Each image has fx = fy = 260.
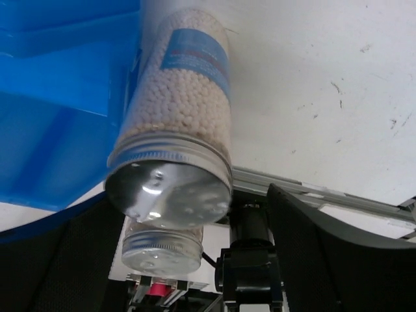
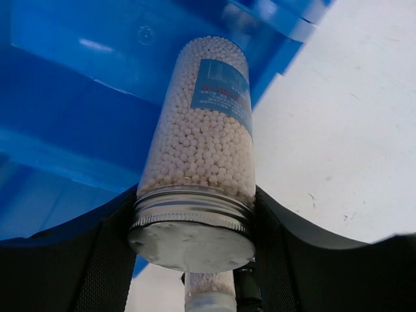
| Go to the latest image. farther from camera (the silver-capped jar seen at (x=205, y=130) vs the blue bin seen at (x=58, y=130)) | The blue bin |
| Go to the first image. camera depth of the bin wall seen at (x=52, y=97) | 25.1 cm |
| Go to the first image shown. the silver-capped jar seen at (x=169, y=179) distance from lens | 10.1 cm |
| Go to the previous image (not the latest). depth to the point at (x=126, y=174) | 10.0 cm |
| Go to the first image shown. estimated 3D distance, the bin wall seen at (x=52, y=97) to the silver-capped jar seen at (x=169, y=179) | 21.7 cm |
